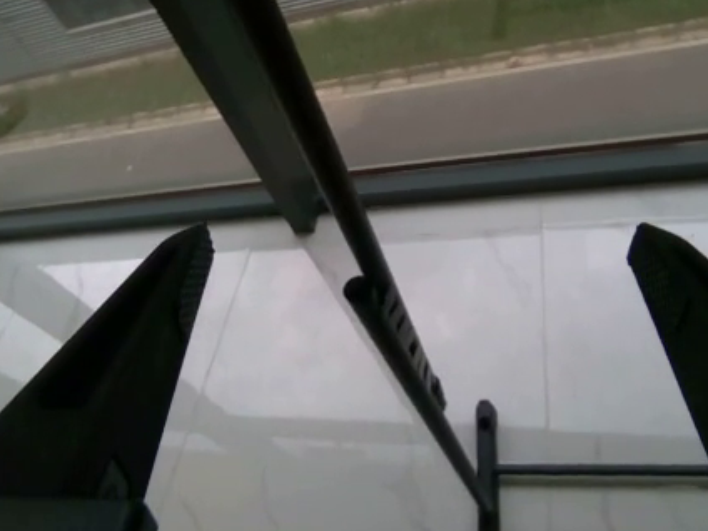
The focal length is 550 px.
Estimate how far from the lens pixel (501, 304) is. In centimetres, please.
104.9cm
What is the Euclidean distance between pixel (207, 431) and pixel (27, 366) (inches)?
20.2in
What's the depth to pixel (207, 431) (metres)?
1.058m
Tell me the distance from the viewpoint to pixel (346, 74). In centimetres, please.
109.4cm
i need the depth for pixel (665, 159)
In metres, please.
1.039m
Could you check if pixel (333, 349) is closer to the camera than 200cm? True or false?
True
